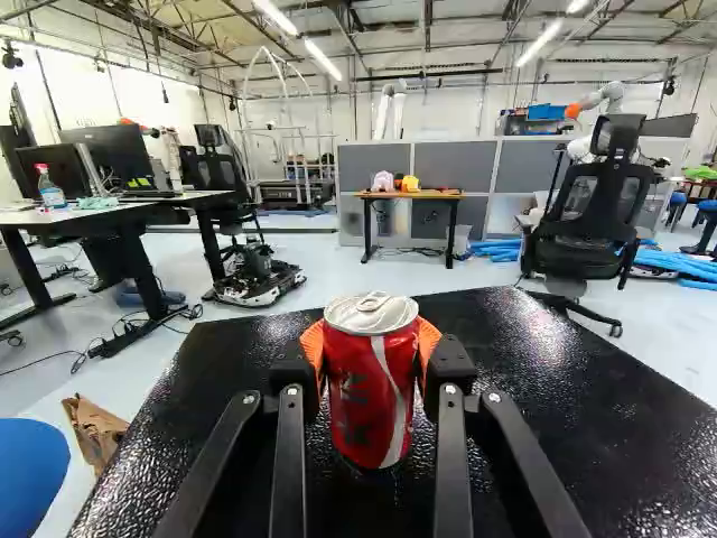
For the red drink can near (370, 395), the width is 4.9 centimetres.
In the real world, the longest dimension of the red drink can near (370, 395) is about 11.1 centimetres.
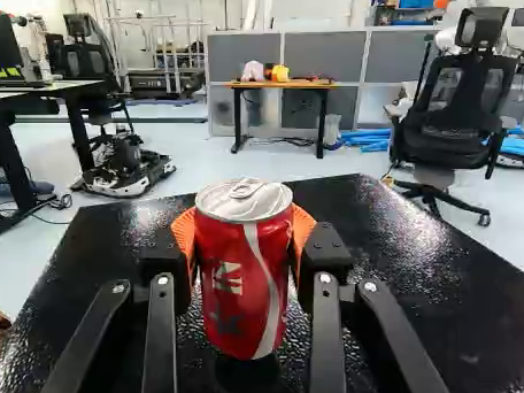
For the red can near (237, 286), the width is 5.0 centimetres.
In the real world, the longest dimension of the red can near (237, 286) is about 11.2 centimetres.
